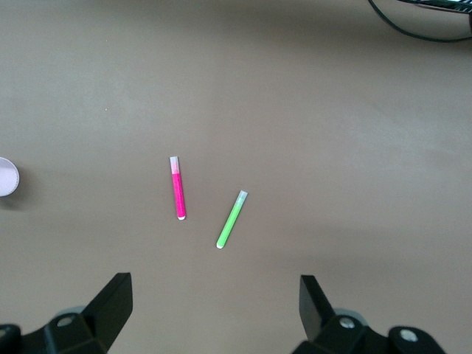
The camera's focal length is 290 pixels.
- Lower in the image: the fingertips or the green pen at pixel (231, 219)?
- the fingertips
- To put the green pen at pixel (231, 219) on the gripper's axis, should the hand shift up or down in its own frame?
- down
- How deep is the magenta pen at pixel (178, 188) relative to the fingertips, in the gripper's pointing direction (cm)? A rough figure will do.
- 43 cm
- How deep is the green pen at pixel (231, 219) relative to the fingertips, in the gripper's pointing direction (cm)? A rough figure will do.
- 43 cm
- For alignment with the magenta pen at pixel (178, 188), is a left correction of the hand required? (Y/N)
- Y
